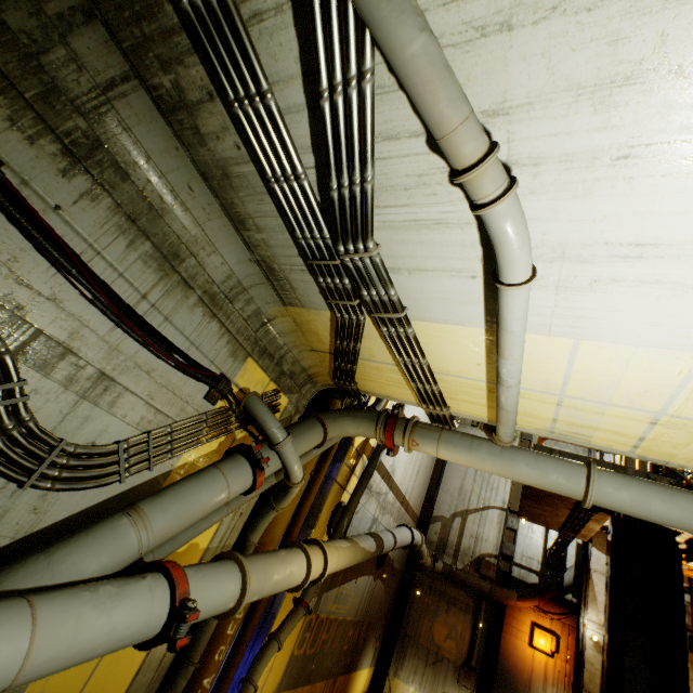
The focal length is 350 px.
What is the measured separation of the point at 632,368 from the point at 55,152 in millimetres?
5376

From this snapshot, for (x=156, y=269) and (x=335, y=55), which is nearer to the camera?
(x=335, y=55)

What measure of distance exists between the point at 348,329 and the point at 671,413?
3537 millimetres

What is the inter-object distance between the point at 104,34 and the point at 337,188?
7.03ft

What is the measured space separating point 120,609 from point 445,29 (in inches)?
174

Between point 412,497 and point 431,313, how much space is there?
40.3 ft

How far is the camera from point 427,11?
184 centimetres

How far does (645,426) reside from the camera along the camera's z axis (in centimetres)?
381

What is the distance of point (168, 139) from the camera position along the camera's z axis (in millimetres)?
3281

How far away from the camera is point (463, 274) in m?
3.16

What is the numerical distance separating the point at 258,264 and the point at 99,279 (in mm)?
1717

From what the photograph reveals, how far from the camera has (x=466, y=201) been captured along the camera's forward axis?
8.52 ft

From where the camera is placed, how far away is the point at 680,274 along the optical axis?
2.39 m

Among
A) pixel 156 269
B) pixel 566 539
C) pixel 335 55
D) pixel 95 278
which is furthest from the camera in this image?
pixel 566 539

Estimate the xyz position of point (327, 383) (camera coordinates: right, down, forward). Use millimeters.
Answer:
(-356, 702, 6516)

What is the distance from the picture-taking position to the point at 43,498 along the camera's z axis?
3115 millimetres

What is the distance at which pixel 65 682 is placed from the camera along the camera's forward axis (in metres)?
3.51

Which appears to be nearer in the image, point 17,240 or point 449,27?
point 449,27

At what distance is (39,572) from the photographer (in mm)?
2625

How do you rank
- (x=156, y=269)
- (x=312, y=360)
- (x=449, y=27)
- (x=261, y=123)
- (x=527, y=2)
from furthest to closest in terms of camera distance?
(x=312, y=360) > (x=156, y=269) > (x=261, y=123) > (x=449, y=27) > (x=527, y=2)

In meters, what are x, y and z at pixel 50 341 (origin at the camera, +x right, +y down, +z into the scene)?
(-2.56, -0.04, 2.99)

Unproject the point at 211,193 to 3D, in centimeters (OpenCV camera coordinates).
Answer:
(-143, -162, 367)

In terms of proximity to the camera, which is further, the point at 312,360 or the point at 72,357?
the point at 312,360
